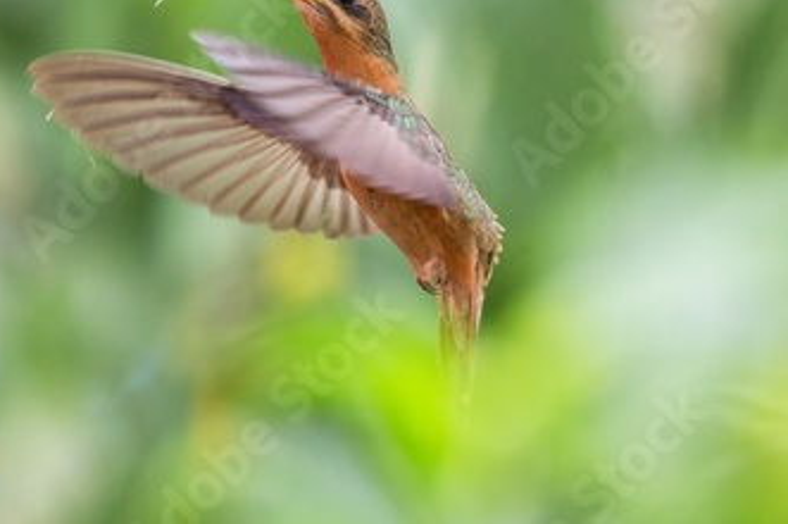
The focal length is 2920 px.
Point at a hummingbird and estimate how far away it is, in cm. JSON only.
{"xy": [296, 141], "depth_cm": 50.2}
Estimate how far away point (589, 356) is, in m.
0.701
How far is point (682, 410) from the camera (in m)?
0.644
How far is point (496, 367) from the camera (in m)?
0.736
